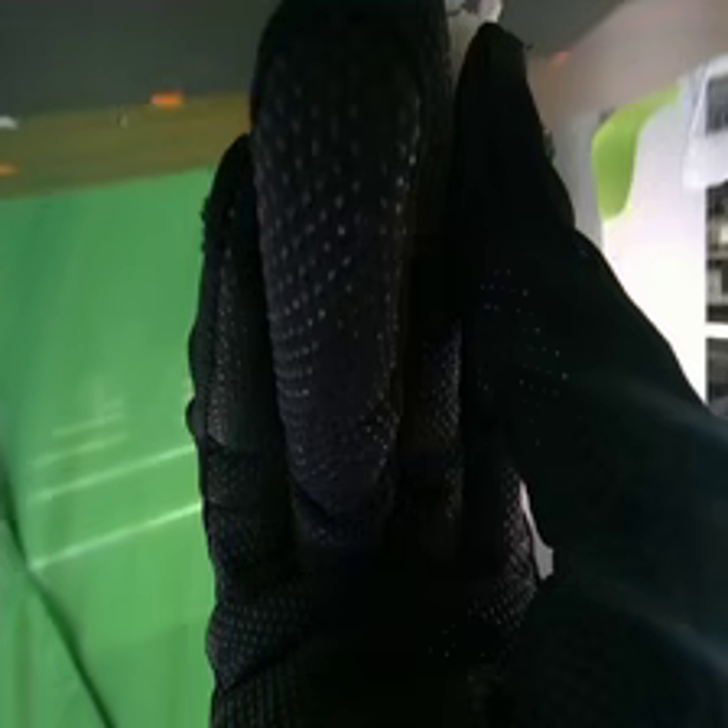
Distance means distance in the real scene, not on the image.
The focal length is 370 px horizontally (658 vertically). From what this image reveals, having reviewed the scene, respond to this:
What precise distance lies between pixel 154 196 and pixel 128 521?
565mm

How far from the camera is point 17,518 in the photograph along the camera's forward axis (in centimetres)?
102.0

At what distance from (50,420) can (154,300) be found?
0.34 meters

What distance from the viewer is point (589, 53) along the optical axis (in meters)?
0.31

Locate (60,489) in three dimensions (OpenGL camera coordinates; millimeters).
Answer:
(-892, -208, -1055)

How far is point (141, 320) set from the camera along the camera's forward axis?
109.3 cm

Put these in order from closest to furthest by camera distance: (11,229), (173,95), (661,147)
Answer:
(173,95) < (11,229) < (661,147)

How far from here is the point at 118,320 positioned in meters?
1.08

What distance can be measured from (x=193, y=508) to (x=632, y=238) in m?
2.78

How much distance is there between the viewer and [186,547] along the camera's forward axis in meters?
1.19

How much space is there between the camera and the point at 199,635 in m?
1.22

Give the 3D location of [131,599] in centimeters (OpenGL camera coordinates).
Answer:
(-74.4, -42.2, -114.7)

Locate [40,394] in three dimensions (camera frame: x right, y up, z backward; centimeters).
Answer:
(-92.2, -5.3, -102.5)

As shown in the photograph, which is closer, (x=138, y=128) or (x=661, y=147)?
(x=138, y=128)

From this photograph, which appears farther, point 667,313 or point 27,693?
point 667,313

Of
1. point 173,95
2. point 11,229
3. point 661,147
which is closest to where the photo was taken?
point 173,95

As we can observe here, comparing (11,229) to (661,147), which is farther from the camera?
(661,147)

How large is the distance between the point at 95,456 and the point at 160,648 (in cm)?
40.4

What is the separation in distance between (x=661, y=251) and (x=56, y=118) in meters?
3.15

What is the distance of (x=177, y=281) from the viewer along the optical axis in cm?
110.8

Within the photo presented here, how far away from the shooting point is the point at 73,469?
106.3 centimetres

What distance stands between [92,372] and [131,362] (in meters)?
0.10

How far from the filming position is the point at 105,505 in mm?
1103
